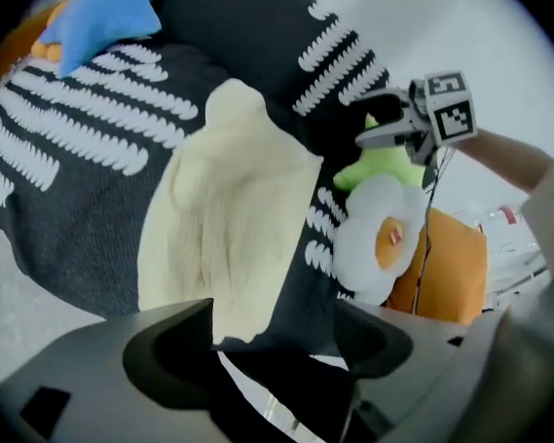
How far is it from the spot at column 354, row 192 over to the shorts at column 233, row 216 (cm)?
28.3 cm
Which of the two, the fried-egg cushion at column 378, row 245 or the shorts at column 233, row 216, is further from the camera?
the fried-egg cushion
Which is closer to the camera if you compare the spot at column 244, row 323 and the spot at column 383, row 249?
the spot at column 244, row 323
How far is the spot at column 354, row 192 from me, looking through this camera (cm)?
32.3 cm
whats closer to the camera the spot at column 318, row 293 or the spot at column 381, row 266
the spot at column 318, row 293
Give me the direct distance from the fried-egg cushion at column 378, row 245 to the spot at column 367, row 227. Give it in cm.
4.9 cm
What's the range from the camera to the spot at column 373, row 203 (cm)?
29.5 cm
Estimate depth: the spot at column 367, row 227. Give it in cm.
28.4 cm
